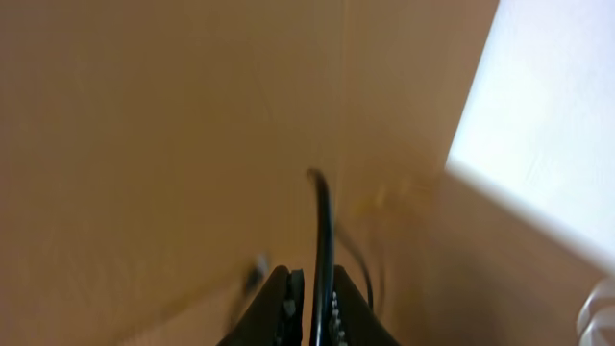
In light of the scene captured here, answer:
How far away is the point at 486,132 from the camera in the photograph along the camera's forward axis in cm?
43.0

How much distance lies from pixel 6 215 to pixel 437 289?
37.7cm

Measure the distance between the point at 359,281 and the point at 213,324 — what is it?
162 millimetres

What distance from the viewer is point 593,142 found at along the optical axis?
334 millimetres

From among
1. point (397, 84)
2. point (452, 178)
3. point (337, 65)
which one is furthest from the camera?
point (452, 178)

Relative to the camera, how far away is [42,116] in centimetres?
16.8

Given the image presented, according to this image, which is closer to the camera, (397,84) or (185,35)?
(185,35)

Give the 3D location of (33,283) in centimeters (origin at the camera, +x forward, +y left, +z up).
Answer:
(22.0, 19.7, -7.8)

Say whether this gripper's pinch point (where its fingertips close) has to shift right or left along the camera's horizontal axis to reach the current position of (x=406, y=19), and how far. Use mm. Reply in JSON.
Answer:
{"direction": "right", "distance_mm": 90}

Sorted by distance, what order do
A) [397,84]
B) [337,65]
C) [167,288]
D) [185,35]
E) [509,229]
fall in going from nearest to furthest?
[185,35] < [337,65] < [167,288] < [397,84] < [509,229]

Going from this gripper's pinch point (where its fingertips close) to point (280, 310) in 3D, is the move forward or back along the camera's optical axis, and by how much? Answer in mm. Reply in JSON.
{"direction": "back", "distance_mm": 26}

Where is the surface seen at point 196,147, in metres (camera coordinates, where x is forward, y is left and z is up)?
(0.235, 0.085, 0.020)

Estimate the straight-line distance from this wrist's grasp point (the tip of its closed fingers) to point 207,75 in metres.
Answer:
0.165

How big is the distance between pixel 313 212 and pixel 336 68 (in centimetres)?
17.4

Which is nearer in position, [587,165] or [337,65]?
[337,65]

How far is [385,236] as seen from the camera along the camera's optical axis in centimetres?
40.3

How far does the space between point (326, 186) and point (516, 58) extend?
0.269 m

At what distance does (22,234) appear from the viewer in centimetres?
19.7

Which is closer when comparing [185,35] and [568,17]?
[185,35]

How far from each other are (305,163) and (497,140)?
28.5 cm

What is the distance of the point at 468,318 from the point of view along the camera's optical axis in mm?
321

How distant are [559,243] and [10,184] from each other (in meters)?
0.541

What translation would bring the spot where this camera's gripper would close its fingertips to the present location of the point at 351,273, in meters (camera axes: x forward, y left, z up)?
(0.267, -0.049, -0.082)

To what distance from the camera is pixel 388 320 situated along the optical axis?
32.0 centimetres

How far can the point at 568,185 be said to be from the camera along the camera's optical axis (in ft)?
1.215

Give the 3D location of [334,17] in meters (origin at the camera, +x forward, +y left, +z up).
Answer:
(0.240, -0.020, 0.120)

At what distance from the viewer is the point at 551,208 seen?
39.7 cm
